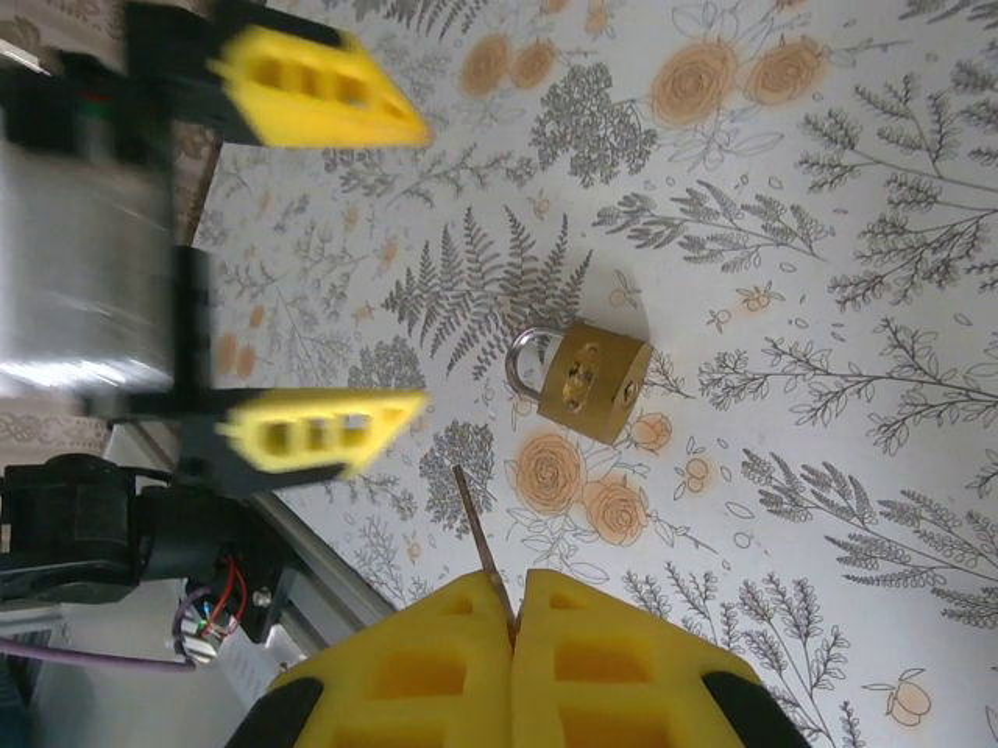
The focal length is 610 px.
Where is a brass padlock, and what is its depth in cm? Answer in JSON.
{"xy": [594, 381], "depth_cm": 26.7}
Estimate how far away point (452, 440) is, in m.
0.341
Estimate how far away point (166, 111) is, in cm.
16.7
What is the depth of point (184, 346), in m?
0.182
